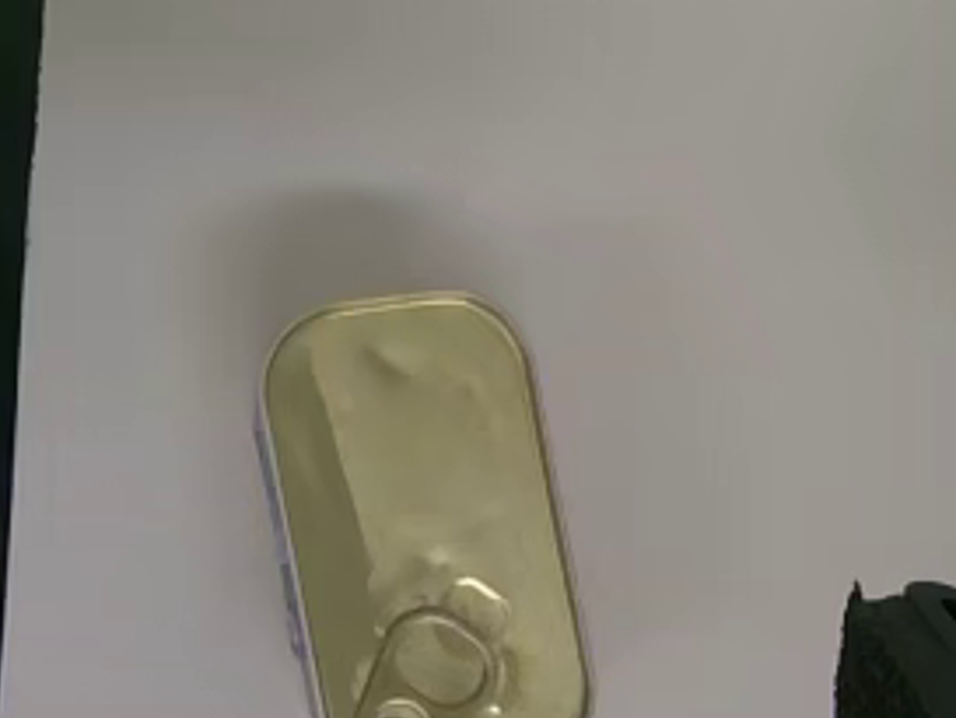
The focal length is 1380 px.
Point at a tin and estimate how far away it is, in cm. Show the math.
Position in the image: (425, 544)
Opposite edges: (285, 569), (557, 517)
Apparent span = √((557 - 285)² + (569 - 517)²) = 277 px
Real span ≈ 5.6 cm
Depth = focal length × real span / apparent span = 1380 × 5.6 / 277 = 27.9 cm
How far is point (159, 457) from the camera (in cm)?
31.0
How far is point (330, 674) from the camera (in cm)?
27.1
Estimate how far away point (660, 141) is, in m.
0.345
